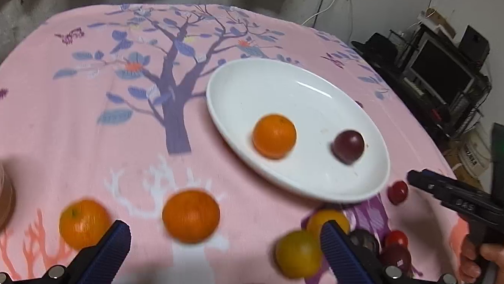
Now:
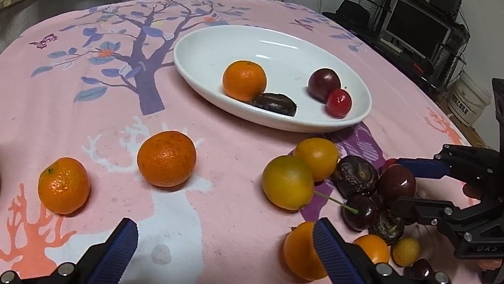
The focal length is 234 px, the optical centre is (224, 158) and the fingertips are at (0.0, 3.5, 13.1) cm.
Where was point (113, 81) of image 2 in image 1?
[140, 105]
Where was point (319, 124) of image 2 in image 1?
[337, 199]
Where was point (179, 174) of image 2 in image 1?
[201, 236]
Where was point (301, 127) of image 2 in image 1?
[320, 198]
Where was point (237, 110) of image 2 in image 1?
[262, 172]
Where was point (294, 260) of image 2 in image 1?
out of view
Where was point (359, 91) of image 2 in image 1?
[380, 158]
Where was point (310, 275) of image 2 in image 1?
out of view
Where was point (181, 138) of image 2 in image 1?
[208, 202]
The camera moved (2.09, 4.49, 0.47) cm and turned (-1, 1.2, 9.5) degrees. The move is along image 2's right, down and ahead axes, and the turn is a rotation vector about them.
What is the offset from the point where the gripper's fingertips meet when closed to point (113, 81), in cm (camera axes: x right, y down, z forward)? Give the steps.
Match in image 1: (140, 105)
Lens distortion: too large to triangulate
Depth: about 25.3 cm
Right of the camera: about -13.6 cm
Down from the camera: about -9.4 cm
From the fingertips = (right, down, depth) - fingertips = (-13.6, -9.4, 25.3) - (0.0, 3.5, 13.1) = (-13.6, -12.9, 12.2) cm
Between the fingers? no
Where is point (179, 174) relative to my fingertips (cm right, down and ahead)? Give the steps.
Match in image 1: (201, 236)
Lens distortion: small
With the camera's turn undone = (201, 236) rotated by (1, -1.2, -9.5) degrees = (209, 235)
Disparity in y = 235 - 174 = 61 px
Pixels from centre = 235 - 158 = 77 px
Depth = (focal length * move down - pixels from centre * move ahead) / disparity = (234 * 4.49 - 77 * 0.47) / 61 = (1050.66 - 36.19) / 61 = 1014.47 / 61 = 16.6 cm
Right of the camera = (x - centre x) * depth / focal length = (179 - 224) * 16.6 / 234 = -3.2 cm
Down from the camera = (y - centre y) * depth / focal length = (174 - 158) * 16.6 / 234 = 1.1 cm
From the fingertips = (right, down, depth) - fingertips = (-3.2, 1.1, 16.6) - (0.0, 3.5, 13.1) = (-3.2, -2.4, 3.5) cm
Between the fingers? no
